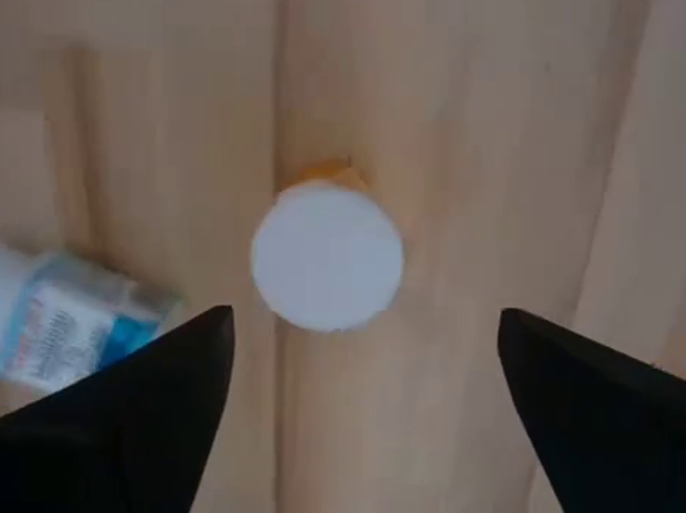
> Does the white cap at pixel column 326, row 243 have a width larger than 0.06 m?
No
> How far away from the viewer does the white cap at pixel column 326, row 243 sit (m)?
0.137 m
